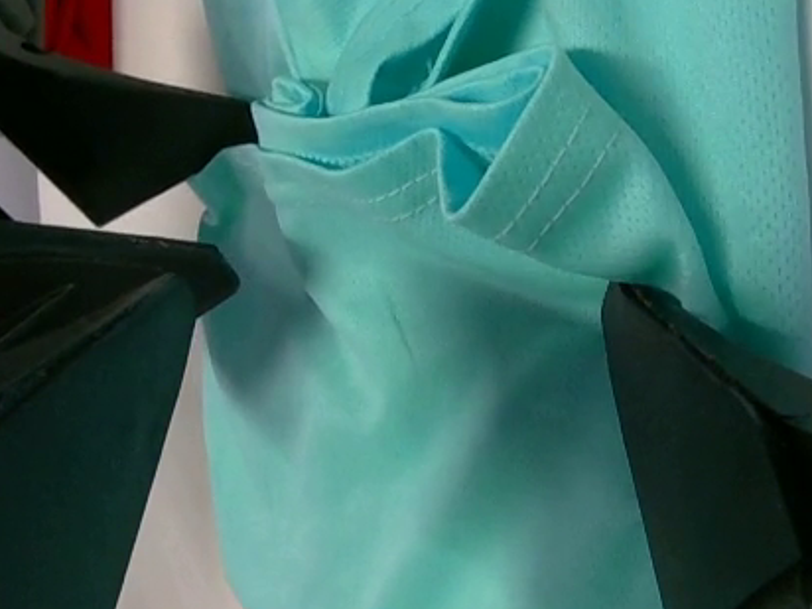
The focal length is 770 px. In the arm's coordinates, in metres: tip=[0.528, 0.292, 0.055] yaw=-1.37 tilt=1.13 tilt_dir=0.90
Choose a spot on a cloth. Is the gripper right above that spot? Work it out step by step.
Cloth: at (464, 491)
Going straight down, the gripper lands at: (487, 281)
Offset right in the image ≈ -0.007 m
Offset up in the image ≈ -0.050 m
Image right, in the arm's axes = (cos(yaw), sin(yaw)) = (cos(-1.37), sin(-1.37)) = (0.199, -0.980)
Image up, in the arm's axes = (-sin(yaw), cos(yaw)) = (0.980, 0.199)
Move = offset right × image right + offset up × image up = -0.007 × (0.199, -0.980) + (-0.050) × (0.980, 0.199) = (-0.050, -0.003) m
New position = tip + move = (0.528, 0.292) + (-0.050, -0.003) = (0.478, 0.289) m
Distance to move = √((-0.050)² + (-0.003)²) = 0.050 m
Lined up (within 0.02 m)? 0.050 ≥ 0.02, so no
